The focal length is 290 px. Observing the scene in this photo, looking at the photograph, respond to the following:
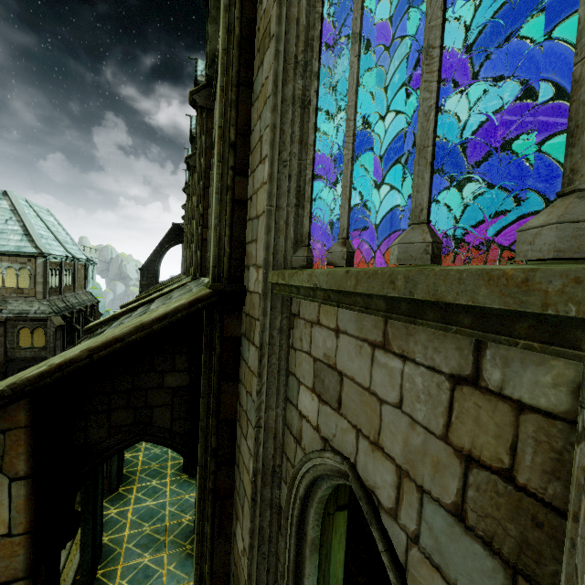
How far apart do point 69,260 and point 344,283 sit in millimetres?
39594

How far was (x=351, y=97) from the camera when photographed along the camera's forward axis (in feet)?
8.66

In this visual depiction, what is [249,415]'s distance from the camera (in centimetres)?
413

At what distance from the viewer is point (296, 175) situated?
11.6ft

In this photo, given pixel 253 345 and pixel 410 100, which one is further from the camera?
pixel 410 100

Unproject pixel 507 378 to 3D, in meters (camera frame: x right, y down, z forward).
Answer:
(0.93, 0.37, 1.26)

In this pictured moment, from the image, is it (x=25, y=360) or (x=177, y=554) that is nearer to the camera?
(x=177, y=554)

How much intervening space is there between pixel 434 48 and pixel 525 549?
259 cm

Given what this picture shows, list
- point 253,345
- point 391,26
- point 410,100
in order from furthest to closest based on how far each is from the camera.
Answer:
point 410,100 > point 391,26 > point 253,345

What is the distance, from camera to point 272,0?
3.71 meters

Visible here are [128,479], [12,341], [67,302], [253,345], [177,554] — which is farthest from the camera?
[67,302]

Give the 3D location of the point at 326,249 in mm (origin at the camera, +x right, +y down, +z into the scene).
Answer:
(458, -568, 3906)

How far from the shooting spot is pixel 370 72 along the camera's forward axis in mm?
4125

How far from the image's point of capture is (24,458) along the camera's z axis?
3680 millimetres

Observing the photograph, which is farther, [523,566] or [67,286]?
[67,286]

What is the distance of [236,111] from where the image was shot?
4457 millimetres

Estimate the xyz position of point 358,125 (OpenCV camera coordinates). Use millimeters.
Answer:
(599, -1508, 2645)

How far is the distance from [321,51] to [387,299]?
330 centimetres

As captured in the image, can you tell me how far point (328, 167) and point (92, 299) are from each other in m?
43.5

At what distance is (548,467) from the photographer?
1.11m

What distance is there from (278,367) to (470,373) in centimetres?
255

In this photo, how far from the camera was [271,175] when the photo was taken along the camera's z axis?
3598 mm

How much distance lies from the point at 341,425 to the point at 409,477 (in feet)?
2.51
